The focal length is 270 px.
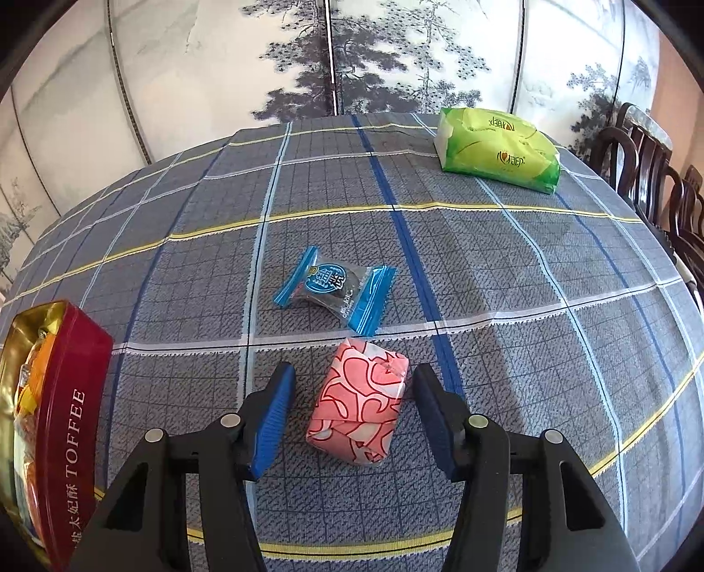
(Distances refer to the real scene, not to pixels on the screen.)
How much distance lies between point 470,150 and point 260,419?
269 mm

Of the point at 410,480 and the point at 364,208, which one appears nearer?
the point at 410,480

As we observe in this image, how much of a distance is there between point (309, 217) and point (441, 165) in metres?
0.160

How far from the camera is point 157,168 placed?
343mm

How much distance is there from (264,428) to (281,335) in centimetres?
7.5

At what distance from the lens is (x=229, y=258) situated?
0.184 meters

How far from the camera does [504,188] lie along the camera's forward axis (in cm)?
23.1

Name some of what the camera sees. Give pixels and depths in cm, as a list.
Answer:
- blue-wrapped candy [337, 288]: 13.9 cm
- green tissue pack [497, 148]: 20.7 cm

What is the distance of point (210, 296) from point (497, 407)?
183 mm

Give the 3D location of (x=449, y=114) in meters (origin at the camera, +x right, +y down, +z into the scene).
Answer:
(0.101, -0.192, 0.221)

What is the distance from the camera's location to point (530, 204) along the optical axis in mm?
216

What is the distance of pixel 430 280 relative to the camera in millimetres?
163

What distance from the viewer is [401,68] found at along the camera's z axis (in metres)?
0.421

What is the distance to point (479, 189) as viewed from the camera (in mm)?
227

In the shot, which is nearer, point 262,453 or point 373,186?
point 262,453

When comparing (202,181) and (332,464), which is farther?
(202,181)

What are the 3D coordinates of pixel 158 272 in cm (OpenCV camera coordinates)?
(-16.0, -2.2, 18.1)

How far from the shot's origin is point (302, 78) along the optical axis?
41.5cm
